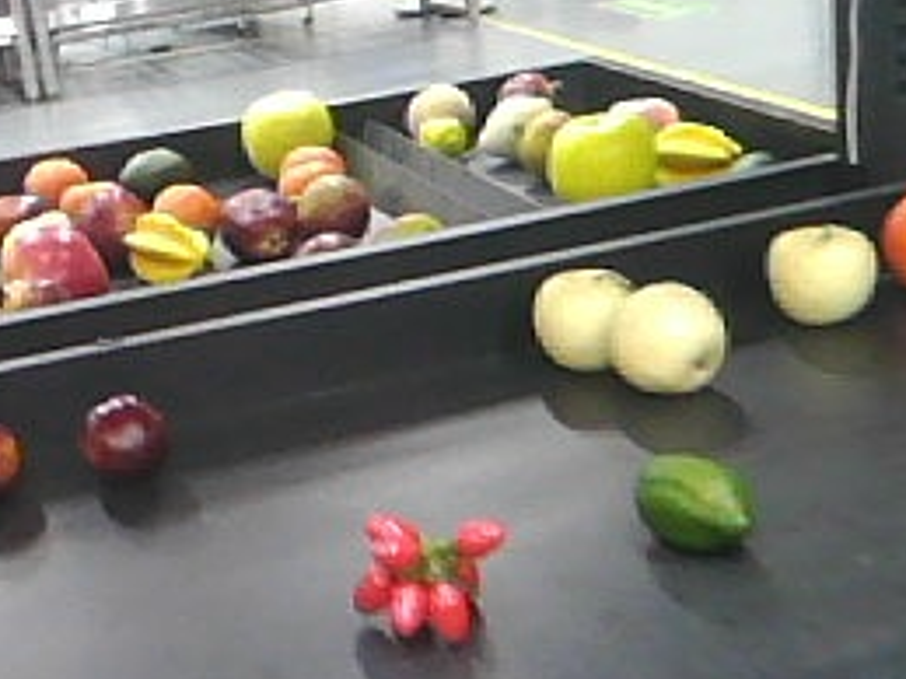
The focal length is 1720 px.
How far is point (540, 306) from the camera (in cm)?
131.6
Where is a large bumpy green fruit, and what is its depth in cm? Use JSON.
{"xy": [285, 120], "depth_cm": 199.3}
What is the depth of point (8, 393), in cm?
128.5
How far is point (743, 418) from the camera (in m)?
1.179
